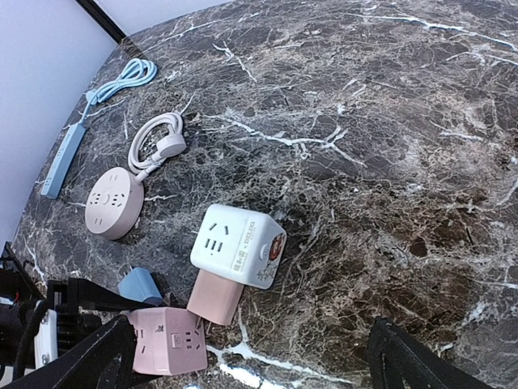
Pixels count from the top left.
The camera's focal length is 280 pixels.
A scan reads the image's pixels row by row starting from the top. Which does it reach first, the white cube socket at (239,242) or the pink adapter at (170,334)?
The white cube socket
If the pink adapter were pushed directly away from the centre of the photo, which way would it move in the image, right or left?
Left
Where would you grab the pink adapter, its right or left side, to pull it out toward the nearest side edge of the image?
Left
